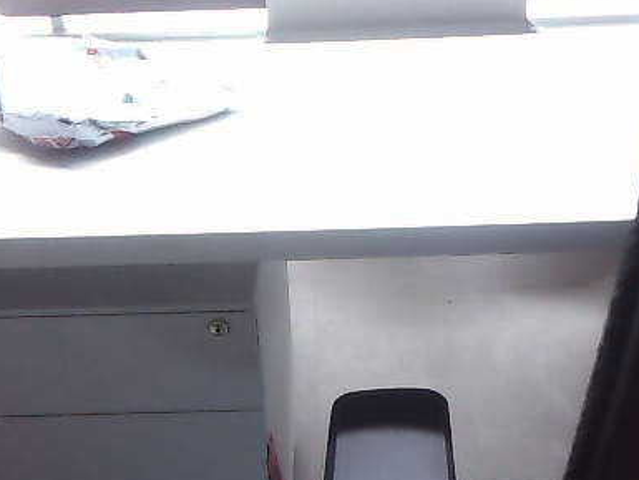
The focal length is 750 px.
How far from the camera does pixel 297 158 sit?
0.656 meters

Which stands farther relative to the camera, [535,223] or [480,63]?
[480,63]

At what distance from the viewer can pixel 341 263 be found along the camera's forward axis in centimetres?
213.1

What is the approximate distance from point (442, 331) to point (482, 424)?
341 millimetres

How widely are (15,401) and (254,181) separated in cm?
38.2

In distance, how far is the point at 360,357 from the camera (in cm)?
172.7

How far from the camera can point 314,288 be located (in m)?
2.015

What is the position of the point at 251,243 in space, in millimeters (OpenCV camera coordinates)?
(-48, 2, 534)

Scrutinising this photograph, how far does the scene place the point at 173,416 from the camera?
794 millimetres

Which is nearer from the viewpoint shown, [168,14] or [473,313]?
[168,14]

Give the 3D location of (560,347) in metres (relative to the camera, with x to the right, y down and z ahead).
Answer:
(0.556, 0.250, 1.729)

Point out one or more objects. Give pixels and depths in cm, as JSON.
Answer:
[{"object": "white drawer cabinet", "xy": [70, 447], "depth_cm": 81.6}, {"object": "grey-white crumpled bag", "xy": [87, 98], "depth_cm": 70.7}, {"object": "table", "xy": [327, 163], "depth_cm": 64.2}]

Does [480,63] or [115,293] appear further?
[480,63]

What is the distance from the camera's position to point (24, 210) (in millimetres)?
579

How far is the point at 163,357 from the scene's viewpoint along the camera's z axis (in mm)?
758

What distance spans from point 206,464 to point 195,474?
0.021 m

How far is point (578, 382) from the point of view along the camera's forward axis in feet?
5.291

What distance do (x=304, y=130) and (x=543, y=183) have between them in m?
0.237
